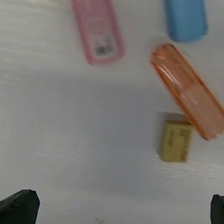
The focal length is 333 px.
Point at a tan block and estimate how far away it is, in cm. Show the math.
Location: (176, 138)
Opposite edges: (173, 161), (180, 120)
Span in pixels = √((180 − 173)² + (161 − 120)²) = 42 px
Real span ≈ 3.4 cm
Depth = focal length × real span ÷ span in pixels = 333 × 3.4 ÷ 42 = 27.0 cm
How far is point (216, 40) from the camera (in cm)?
24.8
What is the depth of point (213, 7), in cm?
23.8
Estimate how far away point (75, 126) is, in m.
0.259
